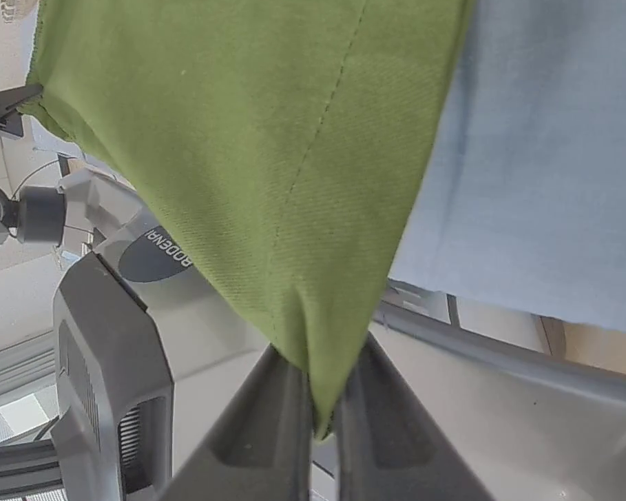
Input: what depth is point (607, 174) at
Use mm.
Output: 85
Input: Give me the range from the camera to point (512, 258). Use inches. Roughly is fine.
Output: 5
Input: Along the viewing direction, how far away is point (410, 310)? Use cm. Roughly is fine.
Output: 17
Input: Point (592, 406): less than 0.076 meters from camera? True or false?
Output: False.
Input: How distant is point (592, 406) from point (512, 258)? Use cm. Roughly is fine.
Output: 7
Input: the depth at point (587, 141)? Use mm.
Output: 85
